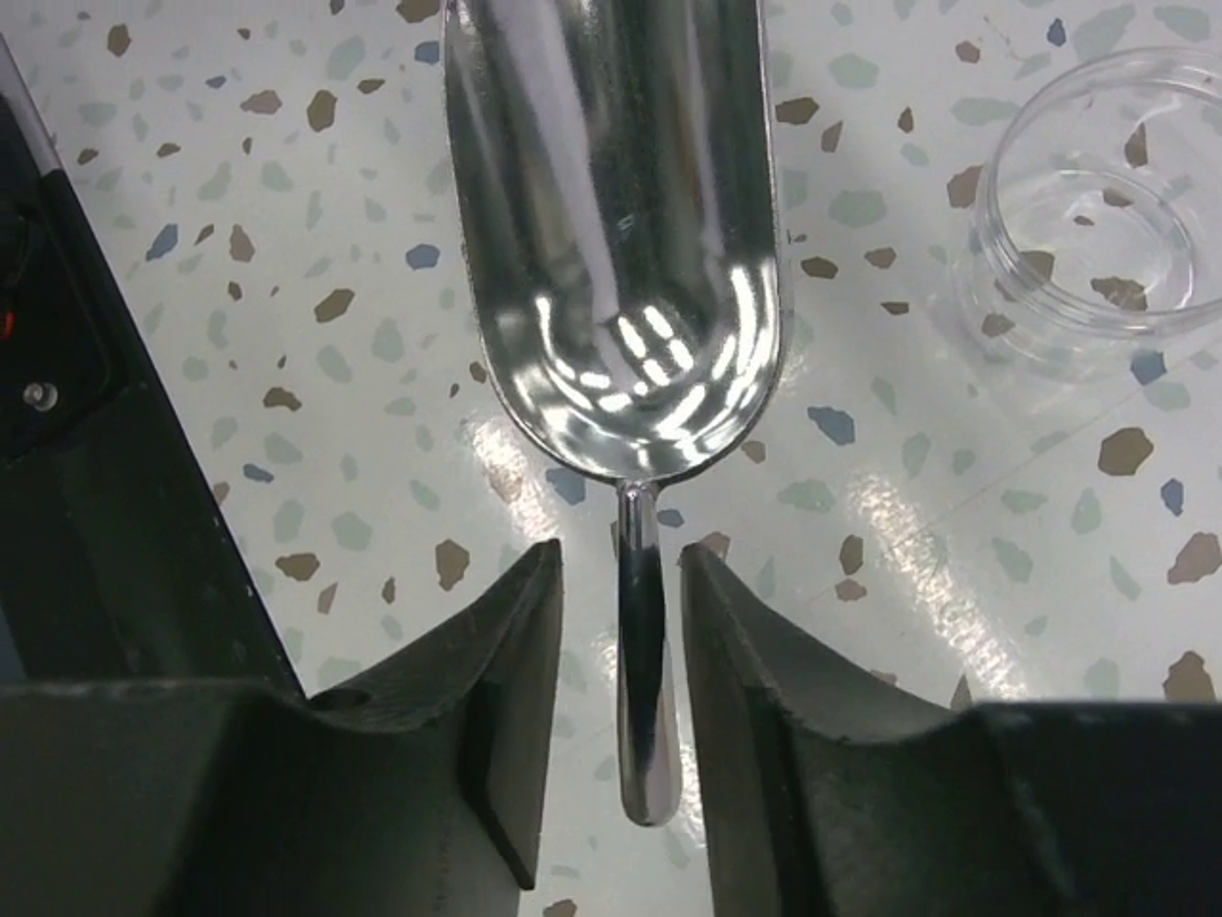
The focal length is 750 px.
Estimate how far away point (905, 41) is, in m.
0.29
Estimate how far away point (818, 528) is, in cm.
27.1
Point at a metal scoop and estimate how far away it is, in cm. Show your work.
Position in the image: (608, 119)
Opposite edges: (512, 415), (767, 396)
Size in pixels = √((767 − 512)² + (415 − 396)²) = 256 px
True size ≈ 4.6 cm
Distance = focal length × true size ÷ size in pixels = 750 × 4.6 ÷ 256 = 13.5 cm
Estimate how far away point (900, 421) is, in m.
0.27
